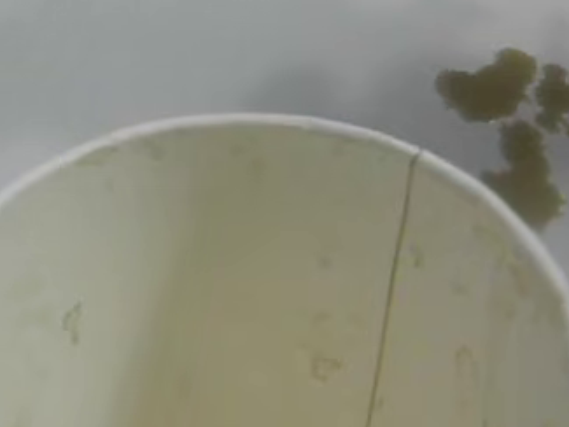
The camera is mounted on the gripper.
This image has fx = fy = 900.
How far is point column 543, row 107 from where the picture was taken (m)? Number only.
0.339
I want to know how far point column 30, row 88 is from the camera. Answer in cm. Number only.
34.3
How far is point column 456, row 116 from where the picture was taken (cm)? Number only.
33.7
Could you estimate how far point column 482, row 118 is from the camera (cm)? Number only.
33.6
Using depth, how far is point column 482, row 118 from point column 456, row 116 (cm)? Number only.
0.9
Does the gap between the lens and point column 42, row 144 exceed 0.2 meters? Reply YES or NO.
YES.
